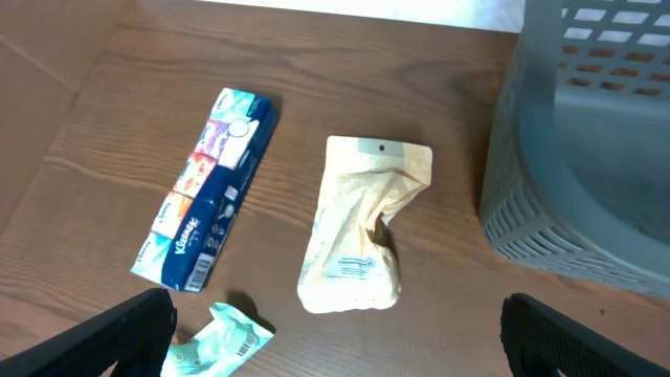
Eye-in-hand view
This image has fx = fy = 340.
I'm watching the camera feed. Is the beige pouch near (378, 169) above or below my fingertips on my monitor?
Above
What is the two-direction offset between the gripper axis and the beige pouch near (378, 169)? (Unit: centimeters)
Right 5.2 cm, down 9.4 cm
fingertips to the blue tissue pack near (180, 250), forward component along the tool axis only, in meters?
0.253 m
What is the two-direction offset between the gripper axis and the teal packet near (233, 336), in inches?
Left 4.6 in, down 9.6 in
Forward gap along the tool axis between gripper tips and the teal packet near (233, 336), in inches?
7.8 in
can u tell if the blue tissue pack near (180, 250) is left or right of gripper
Left
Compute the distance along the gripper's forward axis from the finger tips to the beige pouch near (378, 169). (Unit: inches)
12.9 in
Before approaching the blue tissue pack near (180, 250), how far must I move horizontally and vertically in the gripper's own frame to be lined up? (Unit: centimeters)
Left 18.3 cm, down 16.7 cm
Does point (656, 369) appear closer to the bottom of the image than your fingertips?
Yes
